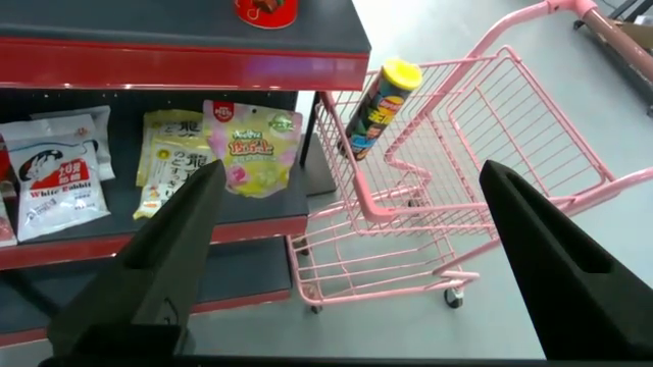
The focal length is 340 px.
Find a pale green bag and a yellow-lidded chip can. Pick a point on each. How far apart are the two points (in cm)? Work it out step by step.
Pale green bag: pixel (250, 148), depth ≈ 60.4 cm
Yellow-lidded chip can: pixel (378, 102), depth ≈ 56.3 cm
Gap across the image ≈ 23.3 cm
Depth gap = 60.4 - 56.3 = 4.1 cm
Distance = sqrt(gap across the image^2 + depth gap^2) = sqrt(23.3^2 + 4.1^2) = 23.7 cm
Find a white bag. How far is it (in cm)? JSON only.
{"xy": [56, 174], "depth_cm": 59.5}
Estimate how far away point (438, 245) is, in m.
1.304
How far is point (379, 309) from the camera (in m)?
1.145
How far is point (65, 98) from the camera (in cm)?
67.5
